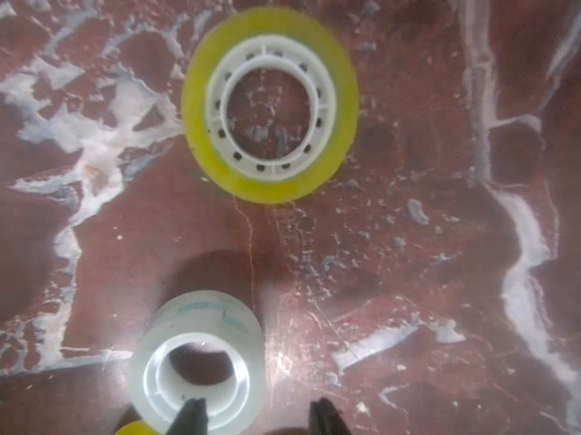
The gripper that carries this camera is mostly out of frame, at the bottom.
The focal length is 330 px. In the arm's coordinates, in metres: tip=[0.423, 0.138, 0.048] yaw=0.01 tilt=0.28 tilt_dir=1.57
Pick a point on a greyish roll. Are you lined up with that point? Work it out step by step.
Greyish roll: at (200, 316)
Where the gripper would land: (258, 383)
Gap right in the picture ≈ -0.019 m
Gap up in the picture ≈ 0.022 m
Picture right, in the arm's axes = (cos(yaw), sin(yaw)) = (cos(0.01), sin(0.01)) = (1.000, 0.010)
Picture up, in the arm's axes = (-sin(yaw), cos(yaw)) = (-0.010, 1.000)
Move = gap right × picture right + gap up × picture up = -0.019 × (1.000, 0.010) + 0.022 × (-0.010, 1.000) = (-0.019, 0.022) m
New position = tip + move = (0.423, 0.138) + (-0.019, 0.022) = (0.404, 0.160) m
Distance to move = √((-0.019)² + 0.022²) = 0.029 m
Lined up (within 0.02 m)? 0.029 ≥ 0.02, so no
